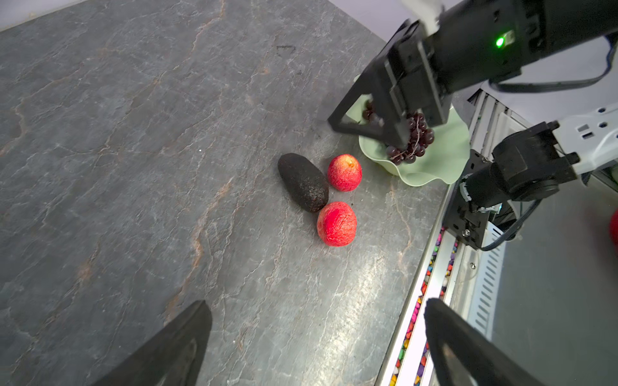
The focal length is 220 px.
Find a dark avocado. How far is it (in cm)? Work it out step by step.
Location: (305, 181)
Endpoints: (281, 156), (324, 205)
Span in pixels = sqrt((324 - 281)^2 + (205 - 156)^2) = 65 px
Physical span ≈ 9.1 cm
Depth = focal length * physical span / span in pixels = 220 * 9.1 / 65 = 30.8 cm
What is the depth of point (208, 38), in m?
0.412
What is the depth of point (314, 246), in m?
0.309
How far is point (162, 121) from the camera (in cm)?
32.7
